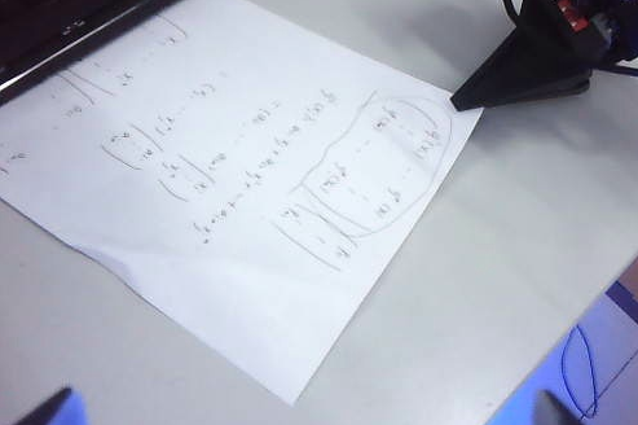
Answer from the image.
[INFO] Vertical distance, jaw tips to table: 7.9 inches
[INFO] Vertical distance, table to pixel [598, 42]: 3.6 inches
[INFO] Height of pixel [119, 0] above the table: 1.0 inches
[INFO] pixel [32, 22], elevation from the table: 1.4 inches
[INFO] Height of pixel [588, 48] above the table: 3.5 inches
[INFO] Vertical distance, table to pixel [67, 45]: 0.7 inches
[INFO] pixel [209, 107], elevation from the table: 0.0 inches
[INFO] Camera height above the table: 11.8 inches
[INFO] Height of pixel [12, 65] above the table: 0.9 inches
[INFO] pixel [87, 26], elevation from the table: 0.9 inches
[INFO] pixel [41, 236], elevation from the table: 0.0 inches
